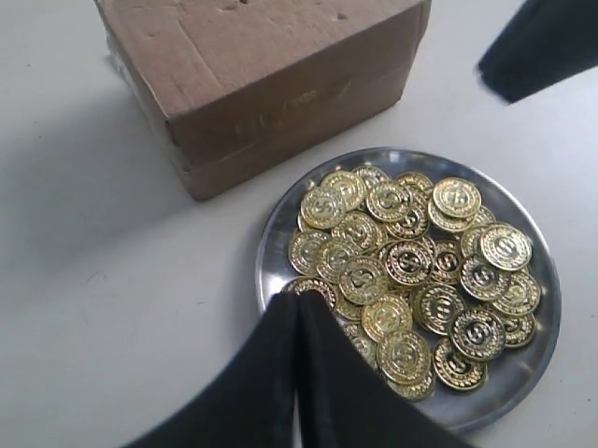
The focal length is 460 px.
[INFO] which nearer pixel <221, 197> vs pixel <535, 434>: Pixel <535, 434>
